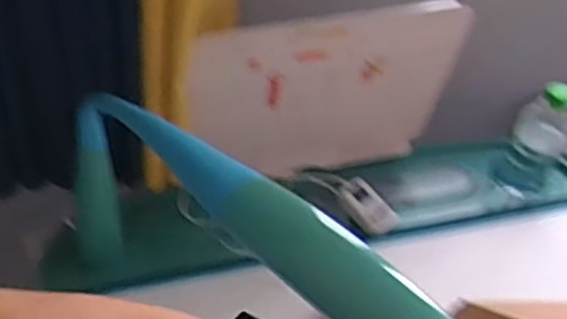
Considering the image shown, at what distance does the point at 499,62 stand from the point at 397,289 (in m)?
1.081

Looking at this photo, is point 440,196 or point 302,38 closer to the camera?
point 302,38

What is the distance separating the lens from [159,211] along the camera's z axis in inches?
36.94

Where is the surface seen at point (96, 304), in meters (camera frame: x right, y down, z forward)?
(-0.078, 0.061, 0.292)

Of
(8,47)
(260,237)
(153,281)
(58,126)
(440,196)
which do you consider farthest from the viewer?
(440,196)

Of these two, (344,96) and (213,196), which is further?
(344,96)

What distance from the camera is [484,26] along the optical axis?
156.3 centimetres

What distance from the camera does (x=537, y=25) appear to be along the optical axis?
143.1cm

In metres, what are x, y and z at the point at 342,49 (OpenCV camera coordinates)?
(0.068, -0.133, 0.904)

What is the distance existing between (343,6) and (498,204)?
1.207 feet

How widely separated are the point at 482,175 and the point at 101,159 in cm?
57.5

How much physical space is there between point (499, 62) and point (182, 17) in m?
0.965

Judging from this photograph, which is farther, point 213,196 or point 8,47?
point 8,47

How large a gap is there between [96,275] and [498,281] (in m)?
0.604

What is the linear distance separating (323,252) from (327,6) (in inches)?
24.70

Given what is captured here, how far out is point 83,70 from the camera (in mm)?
797

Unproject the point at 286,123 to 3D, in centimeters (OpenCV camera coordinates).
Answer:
(0.1, -4.8, 97.1)

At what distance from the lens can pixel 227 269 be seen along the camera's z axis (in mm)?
919

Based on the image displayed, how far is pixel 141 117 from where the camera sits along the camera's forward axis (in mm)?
656

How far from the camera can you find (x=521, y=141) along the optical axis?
1.132 metres

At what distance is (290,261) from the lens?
58.6 centimetres

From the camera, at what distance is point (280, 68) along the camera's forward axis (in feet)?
2.945

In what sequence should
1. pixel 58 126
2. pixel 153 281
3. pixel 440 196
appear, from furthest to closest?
pixel 440 196, pixel 153 281, pixel 58 126
